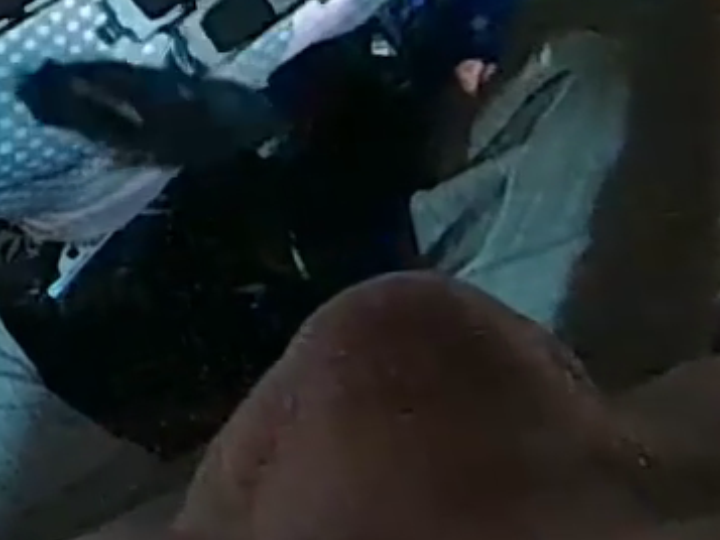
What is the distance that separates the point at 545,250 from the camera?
0.483 metres

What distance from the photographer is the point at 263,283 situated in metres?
1.055

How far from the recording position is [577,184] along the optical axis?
1.532 ft

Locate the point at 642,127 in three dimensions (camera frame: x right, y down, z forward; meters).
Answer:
(0.104, -0.053, 0.440)

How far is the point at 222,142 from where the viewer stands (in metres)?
1.009

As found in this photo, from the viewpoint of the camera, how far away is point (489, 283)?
0.501 m

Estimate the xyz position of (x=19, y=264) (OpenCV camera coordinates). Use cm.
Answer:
(-28.6, -0.4, 96.2)

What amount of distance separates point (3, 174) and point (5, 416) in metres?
0.165

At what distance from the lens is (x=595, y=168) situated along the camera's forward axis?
1.508ft

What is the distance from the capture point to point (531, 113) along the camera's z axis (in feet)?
1.604

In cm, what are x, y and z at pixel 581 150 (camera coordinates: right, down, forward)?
(8.7, -4.8, 46.6)

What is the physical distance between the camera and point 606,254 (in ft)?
1.518

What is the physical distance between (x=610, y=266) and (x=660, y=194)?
1.49 inches

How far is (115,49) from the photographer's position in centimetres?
30.9

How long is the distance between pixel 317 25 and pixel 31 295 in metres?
0.696
